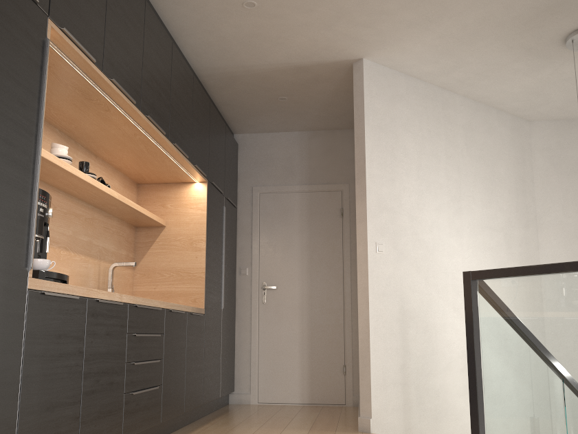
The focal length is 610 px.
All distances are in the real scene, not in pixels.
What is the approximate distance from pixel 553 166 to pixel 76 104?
14.7 feet

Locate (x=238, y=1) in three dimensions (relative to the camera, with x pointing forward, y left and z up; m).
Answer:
(3.83, 0.32, 1.35)

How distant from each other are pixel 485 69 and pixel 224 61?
204cm

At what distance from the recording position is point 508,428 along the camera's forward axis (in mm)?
3159

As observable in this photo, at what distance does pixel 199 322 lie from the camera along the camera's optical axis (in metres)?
4.61

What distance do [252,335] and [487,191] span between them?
255 centimetres

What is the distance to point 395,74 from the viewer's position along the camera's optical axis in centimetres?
483

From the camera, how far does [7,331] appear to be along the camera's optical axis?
6.86 ft

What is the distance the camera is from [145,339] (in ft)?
11.3

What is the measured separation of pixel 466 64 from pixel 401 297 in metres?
1.86

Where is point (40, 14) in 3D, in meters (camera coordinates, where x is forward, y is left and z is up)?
(2.37, 0.98, 0.79)

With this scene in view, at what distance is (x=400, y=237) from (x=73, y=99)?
8.26 ft

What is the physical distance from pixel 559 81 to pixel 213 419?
12.8ft

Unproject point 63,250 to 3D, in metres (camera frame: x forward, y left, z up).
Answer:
(3.72, 1.39, -0.21)

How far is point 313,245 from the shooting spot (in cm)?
601

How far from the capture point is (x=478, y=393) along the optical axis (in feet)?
10.8

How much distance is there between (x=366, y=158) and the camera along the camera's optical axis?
4475 millimetres

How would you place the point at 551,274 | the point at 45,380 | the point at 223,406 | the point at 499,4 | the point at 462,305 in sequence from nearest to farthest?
the point at 45,380
the point at 551,274
the point at 499,4
the point at 462,305
the point at 223,406

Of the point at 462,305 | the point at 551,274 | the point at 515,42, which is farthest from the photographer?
the point at 462,305

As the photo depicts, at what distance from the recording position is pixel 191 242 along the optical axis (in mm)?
4886

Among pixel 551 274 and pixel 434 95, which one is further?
pixel 434 95

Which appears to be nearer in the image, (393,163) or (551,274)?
(551,274)

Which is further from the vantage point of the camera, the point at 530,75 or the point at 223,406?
the point at 223,406
